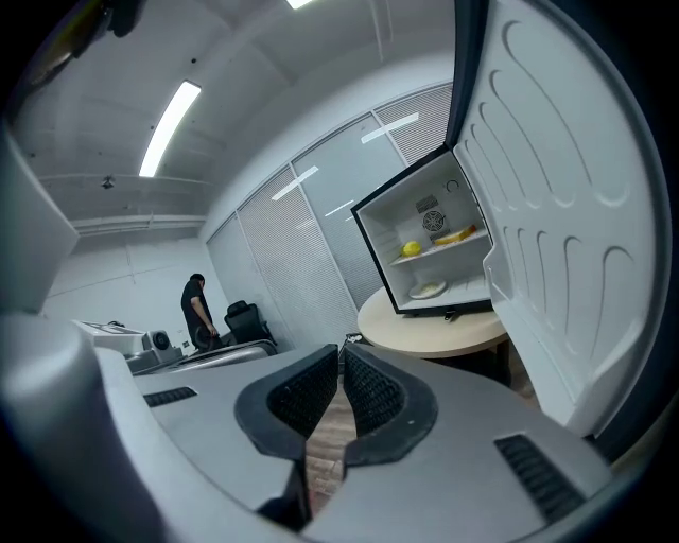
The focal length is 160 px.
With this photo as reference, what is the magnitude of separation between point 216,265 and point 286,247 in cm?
171.3

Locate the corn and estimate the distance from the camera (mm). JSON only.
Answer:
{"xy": [411, 249], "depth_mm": 518}

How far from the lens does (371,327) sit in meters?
0.653

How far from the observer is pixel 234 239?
86.69 inches

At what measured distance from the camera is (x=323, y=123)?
1469mm

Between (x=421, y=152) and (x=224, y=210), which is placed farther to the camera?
(x=224, y=210)

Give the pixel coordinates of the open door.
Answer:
[562,211]

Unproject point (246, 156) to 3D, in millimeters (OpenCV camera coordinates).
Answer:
(-1373, -1632, 1872)

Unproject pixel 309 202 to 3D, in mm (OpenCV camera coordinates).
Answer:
(-352, -742, 1715)

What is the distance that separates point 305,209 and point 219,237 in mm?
1794

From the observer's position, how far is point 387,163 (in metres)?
1.378

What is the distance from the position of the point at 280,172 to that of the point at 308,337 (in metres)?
2.187

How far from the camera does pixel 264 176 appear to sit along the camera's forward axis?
1833mm

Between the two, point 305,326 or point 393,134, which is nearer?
point 393,134

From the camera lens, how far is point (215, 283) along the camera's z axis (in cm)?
250.5

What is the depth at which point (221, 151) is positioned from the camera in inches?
79.26

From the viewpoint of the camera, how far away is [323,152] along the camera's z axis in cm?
155.2

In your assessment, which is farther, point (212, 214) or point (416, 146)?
point (212, 214)

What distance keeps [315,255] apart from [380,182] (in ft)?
3.358
